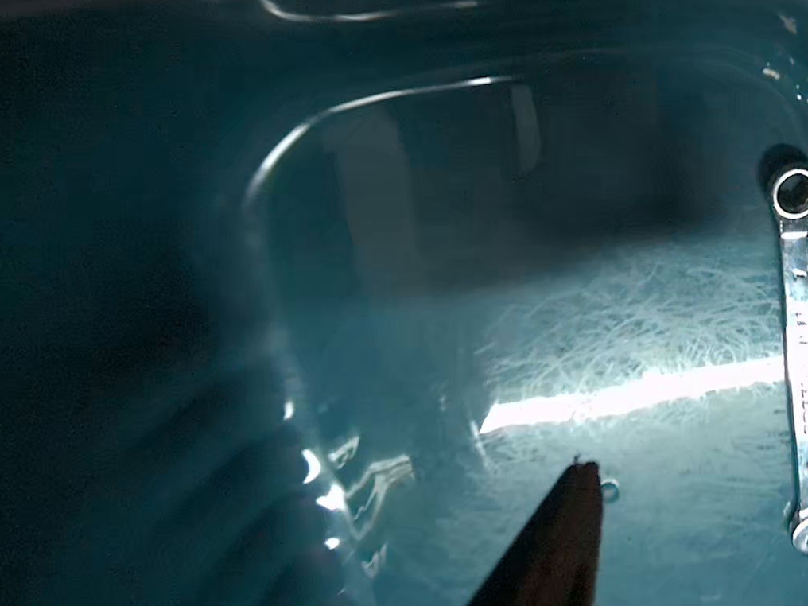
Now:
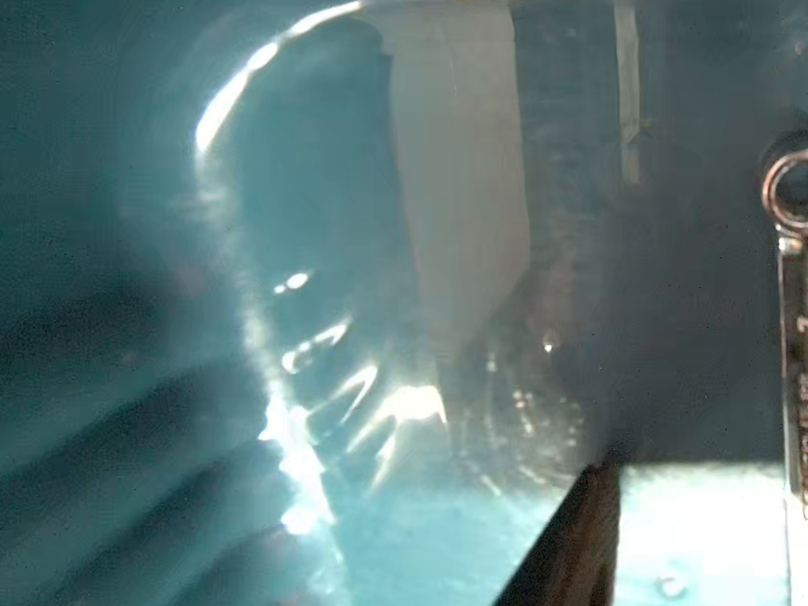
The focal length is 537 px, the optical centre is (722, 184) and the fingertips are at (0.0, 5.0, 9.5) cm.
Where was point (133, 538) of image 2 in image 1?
[232, 559]
